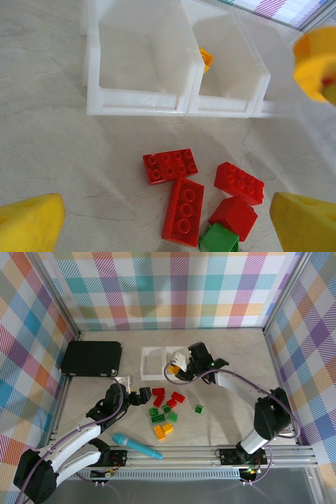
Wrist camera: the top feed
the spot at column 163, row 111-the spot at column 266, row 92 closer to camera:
spot at column 163, row 111
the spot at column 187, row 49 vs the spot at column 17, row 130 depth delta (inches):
1.8
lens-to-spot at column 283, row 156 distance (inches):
14.1
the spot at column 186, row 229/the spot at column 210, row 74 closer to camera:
spot at column 186, row 229
